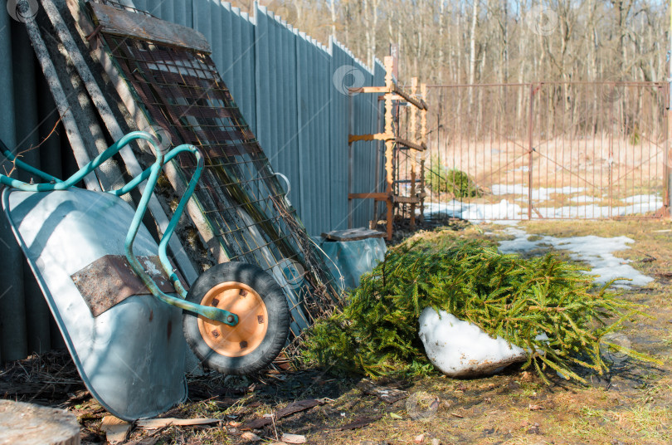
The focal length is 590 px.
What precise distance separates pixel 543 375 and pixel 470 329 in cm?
47

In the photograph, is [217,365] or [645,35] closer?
[217,365]

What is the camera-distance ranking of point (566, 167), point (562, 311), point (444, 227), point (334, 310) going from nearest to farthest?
point (562, 311) < point (334, 310) < point (444, 227) < point (566, 167)

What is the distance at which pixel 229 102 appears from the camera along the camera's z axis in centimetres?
417

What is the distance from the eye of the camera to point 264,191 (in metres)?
4.73

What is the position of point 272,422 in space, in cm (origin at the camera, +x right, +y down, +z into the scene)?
(-29, 91, 268)

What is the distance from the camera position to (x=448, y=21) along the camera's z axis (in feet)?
106

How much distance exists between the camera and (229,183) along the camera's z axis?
12.2 ft

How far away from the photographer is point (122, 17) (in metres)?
3.38

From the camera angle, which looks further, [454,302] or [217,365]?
[454,302]

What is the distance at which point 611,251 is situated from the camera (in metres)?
7.47

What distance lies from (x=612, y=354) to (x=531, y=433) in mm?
1445

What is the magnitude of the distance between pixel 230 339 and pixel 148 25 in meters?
2.10

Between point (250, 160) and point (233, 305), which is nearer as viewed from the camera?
point (233, 305)

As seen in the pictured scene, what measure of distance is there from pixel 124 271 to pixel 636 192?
1490 centimetres

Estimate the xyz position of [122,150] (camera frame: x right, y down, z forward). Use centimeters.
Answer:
(-118, -40, 327)

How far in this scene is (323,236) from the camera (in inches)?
207

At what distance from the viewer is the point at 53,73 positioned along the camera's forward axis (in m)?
3.15

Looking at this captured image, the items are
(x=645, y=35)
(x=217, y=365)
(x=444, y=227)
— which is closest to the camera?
(x=217, y=365)

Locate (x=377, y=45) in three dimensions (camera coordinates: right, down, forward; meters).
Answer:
(2.40, -10.13, 33.78)

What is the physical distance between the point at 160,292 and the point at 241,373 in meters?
0.49

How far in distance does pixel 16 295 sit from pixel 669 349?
4029mm

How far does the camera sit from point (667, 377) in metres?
3.39
